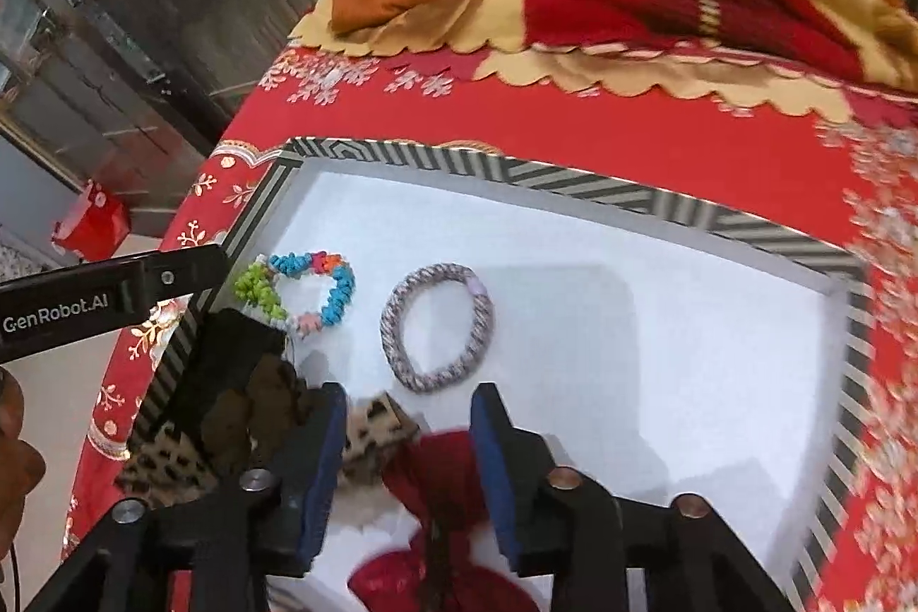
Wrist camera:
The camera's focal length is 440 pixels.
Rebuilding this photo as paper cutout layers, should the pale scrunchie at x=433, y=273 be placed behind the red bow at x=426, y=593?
yes
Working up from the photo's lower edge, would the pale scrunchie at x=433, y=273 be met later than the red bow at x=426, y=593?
yes
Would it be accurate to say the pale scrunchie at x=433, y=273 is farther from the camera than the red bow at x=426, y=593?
yes
